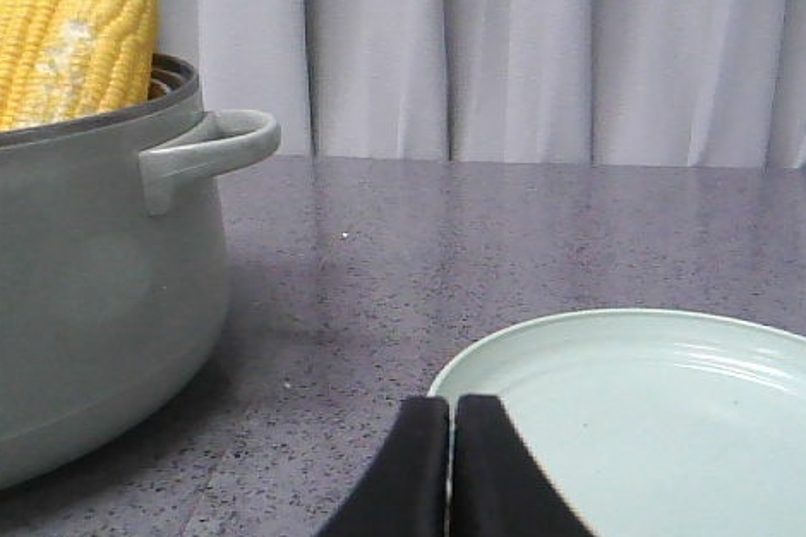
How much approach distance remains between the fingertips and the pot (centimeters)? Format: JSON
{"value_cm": 16.3}
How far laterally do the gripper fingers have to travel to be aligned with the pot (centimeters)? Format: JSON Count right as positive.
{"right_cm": -12.6}
